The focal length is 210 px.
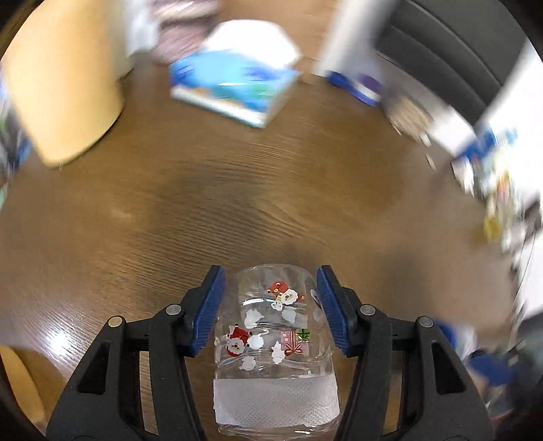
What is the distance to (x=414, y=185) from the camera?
0.878ft

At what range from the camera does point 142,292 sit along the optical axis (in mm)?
128

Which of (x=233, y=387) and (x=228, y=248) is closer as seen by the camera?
(x=233, y=387)

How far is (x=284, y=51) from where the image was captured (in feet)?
0.635

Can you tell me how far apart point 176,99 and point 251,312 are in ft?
0.868

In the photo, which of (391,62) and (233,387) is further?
(391,62)

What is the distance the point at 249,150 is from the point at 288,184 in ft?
0.181

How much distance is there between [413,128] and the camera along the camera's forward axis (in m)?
0.337

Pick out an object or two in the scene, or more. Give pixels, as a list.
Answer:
- clear plastic cup (275, 326)

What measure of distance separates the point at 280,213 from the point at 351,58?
396 millimetres

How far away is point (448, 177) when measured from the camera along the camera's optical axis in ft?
1.090

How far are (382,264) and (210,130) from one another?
0.233 m

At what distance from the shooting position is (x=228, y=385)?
7.0cm

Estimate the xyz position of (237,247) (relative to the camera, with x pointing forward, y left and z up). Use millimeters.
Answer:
(163, 26, -25)

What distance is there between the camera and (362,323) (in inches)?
2.65

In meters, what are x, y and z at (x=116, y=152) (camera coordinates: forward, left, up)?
(0.171, 0.163, 0.067)

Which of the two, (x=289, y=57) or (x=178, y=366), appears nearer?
(x=178, y=366)

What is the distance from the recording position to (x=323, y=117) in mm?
275
